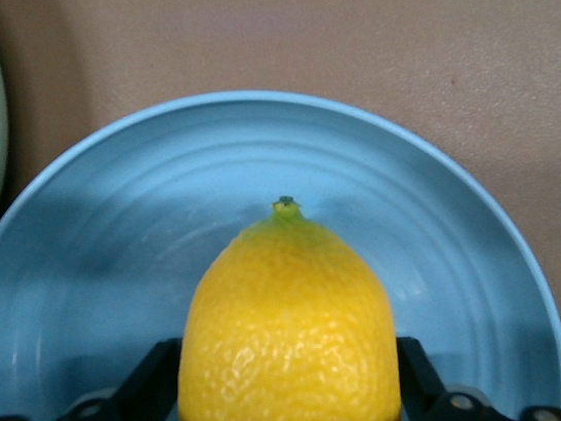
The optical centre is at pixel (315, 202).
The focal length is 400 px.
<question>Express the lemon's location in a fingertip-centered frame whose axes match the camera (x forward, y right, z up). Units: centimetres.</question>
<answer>(-7.2, 0.5, 2.4)</answer>
